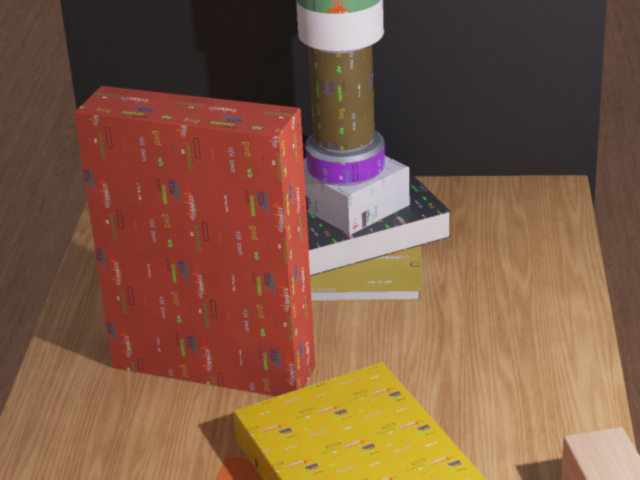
(1) Out of the can near (346, 163) and the box near (200, 237), which is closer in? Use a full sentence.
Solution: Looking at the can near (346, 163) and the box near (200, 237), the camera sits closer to the box.
(2) What depth does the camera see the surface at (42, 457) at? (in feet) Round it. Tell me briefly.
Solution: The depth at the surface at (42, 457) is 4 feet.
(3) What distance is the surface at (546, 182) from the camera at? (in feet) Round it. Use a full sentence.
Solution: From where the picture was taken, the surface at (546, 182) is about 6 feet away.
